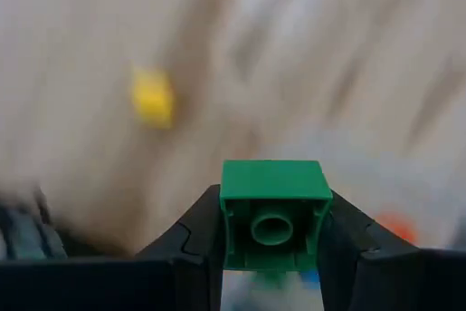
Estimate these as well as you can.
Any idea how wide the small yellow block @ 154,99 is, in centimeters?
4 centimeters
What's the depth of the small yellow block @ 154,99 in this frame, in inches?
11 inches
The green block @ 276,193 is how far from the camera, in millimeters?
81 millimeters
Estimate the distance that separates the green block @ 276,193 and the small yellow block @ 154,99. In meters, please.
0.22 meters
